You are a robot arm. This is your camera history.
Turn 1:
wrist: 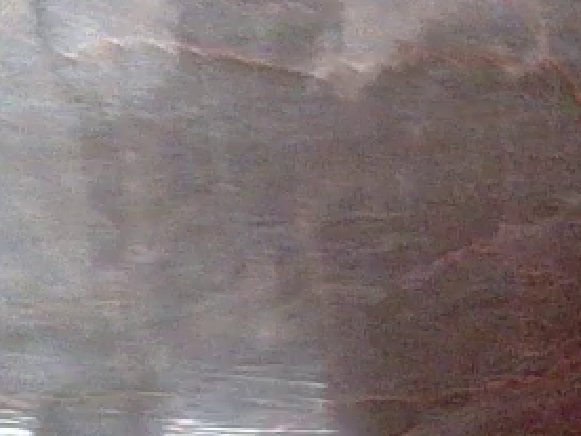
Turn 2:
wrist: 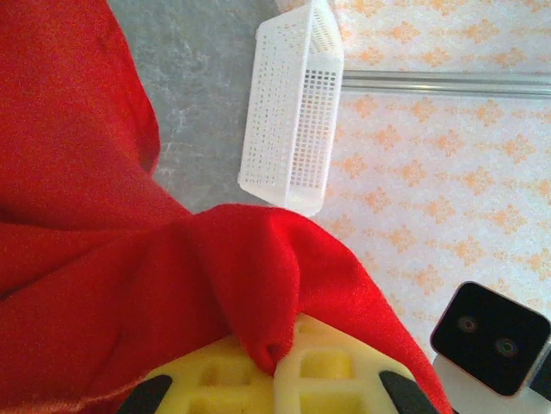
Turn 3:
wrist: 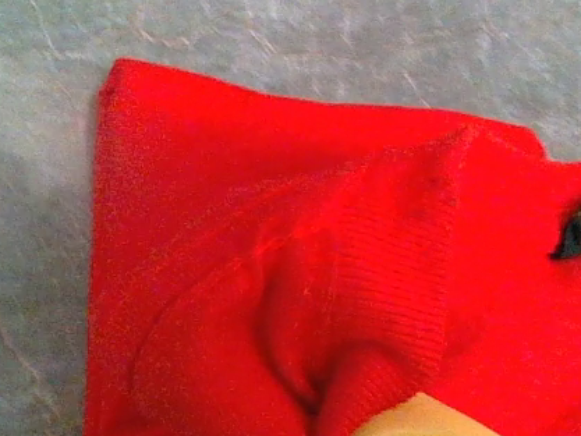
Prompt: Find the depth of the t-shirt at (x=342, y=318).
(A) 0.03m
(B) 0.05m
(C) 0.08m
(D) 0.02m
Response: C

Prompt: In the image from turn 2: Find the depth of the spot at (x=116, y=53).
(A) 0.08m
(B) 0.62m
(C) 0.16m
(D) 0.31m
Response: D

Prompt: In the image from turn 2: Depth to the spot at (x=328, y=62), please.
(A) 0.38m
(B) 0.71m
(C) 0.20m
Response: B

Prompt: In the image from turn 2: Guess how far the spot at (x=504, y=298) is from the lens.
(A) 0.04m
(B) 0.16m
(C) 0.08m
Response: B

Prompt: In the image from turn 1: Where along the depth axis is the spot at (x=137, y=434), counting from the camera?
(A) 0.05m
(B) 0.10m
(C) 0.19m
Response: C

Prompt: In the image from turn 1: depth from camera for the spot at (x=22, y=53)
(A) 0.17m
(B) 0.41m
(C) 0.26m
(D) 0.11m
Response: A

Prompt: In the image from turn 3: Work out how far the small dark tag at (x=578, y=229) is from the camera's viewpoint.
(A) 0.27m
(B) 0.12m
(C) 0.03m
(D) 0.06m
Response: B

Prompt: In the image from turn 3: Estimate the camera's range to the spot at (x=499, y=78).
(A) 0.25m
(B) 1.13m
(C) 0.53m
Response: A

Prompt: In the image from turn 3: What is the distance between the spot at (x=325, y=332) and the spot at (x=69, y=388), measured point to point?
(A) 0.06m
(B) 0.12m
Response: B

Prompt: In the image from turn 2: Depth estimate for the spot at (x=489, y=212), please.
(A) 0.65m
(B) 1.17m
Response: A

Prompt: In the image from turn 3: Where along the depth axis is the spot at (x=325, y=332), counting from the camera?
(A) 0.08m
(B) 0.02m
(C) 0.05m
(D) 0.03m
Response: A

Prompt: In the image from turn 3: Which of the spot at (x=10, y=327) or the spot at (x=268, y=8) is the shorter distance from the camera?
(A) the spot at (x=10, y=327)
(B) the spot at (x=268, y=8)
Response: A

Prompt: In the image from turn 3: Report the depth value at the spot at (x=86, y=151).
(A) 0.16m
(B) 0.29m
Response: A

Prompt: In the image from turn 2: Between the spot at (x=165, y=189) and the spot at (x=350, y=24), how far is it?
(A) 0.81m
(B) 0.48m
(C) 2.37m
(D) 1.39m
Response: B

